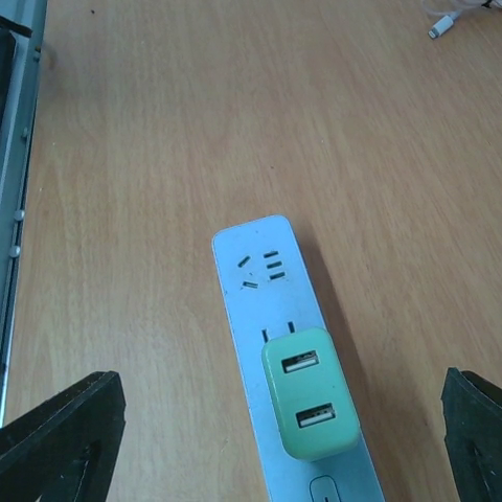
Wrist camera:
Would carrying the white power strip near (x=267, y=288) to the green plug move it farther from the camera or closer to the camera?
closer
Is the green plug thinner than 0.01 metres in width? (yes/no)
No
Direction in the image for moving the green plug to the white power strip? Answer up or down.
up
